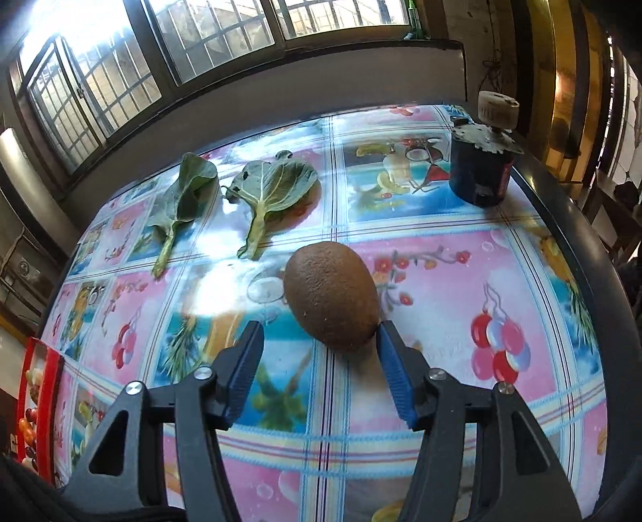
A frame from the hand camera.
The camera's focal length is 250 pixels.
> Grasp planning: width of the kiwi seen at (x=328, y=285), in cm?
~4.2 cm
> What depth does the camera see the kiwi seen at (x=328, y=285) at, in cm?
~11.1 cm
